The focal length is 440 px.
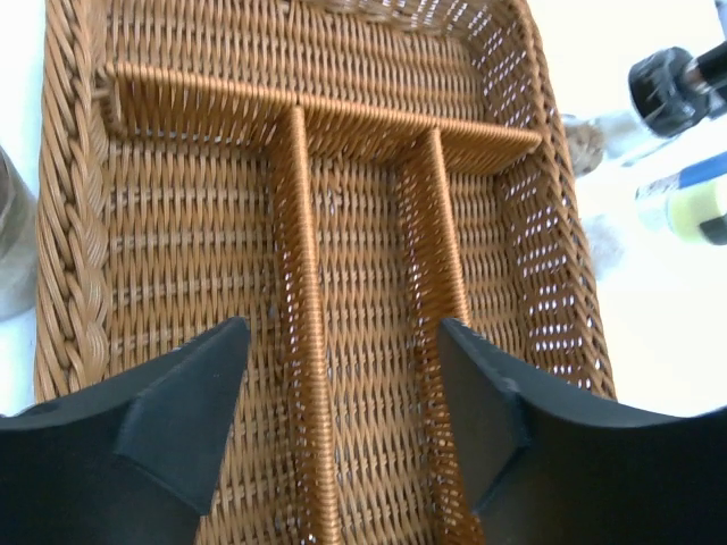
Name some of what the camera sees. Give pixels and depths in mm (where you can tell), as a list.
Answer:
- wicker tray (74, 227): 170 mm
- grey jar (9, 243)

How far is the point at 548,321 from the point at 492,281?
0.047 meters

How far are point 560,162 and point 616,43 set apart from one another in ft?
0.938

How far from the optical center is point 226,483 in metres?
0.220

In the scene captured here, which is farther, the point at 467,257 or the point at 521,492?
the point at 467,257

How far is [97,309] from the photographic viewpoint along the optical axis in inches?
7.54

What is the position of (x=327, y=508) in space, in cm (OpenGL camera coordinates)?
(-1.2, -9.7, -18.7)

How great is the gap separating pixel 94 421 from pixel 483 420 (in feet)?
0.249

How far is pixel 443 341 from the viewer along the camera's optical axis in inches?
5.65

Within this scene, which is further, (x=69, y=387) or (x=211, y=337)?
(x=69, y=387)

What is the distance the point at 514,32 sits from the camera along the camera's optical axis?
12.48 inches

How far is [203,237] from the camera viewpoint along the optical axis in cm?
24.0

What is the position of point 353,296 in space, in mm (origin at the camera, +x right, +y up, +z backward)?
(-1, -11, -270)

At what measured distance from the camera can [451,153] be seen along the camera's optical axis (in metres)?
0.292

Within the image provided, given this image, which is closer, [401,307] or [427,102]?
[401,307]

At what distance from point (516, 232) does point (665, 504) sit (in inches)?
11.49

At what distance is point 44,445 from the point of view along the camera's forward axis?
0.179ft

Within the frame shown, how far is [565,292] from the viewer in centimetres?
28.4
